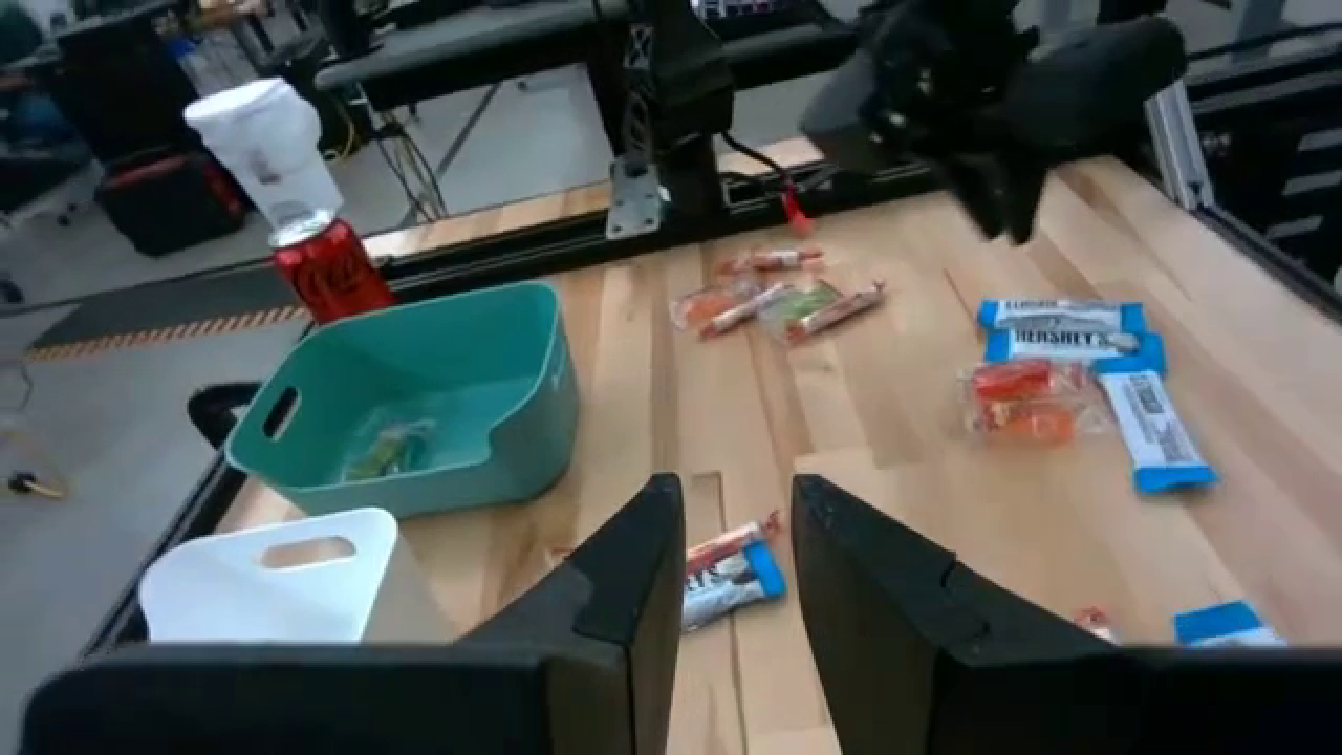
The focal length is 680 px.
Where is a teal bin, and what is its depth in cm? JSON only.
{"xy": [453, 359], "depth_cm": 50.7}
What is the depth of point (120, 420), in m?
2.348
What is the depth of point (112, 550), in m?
1.842
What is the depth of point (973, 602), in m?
0.065
